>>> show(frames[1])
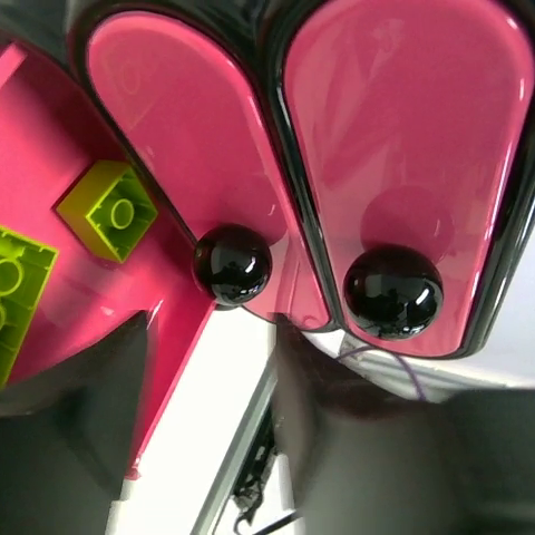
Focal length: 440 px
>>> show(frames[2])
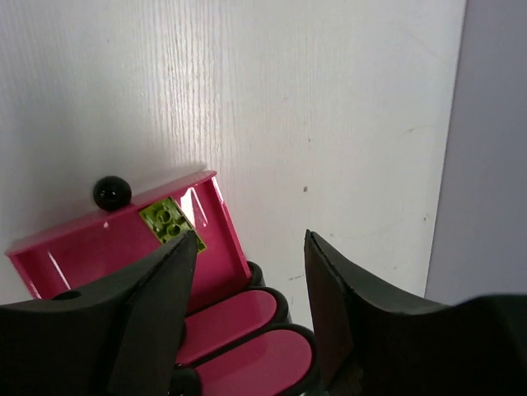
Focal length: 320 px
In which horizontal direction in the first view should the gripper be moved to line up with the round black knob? Right.
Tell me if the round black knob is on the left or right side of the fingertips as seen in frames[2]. Left.
